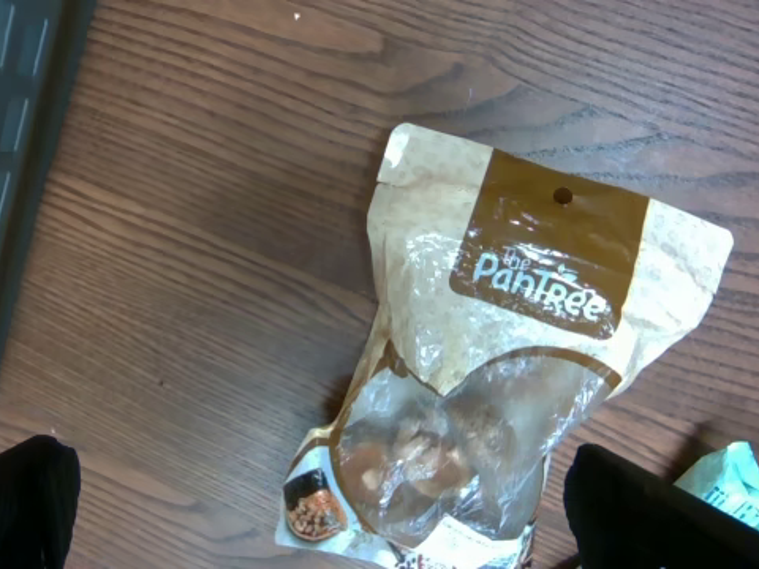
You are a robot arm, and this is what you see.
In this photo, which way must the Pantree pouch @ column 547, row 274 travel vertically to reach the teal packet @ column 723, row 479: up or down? Down
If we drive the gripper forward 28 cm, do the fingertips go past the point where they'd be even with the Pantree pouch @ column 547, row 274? Yes
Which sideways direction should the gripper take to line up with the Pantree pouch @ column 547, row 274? Right
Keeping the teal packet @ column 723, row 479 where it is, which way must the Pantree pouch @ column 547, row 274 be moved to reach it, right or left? Right
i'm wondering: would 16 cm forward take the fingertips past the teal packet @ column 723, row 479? Yes
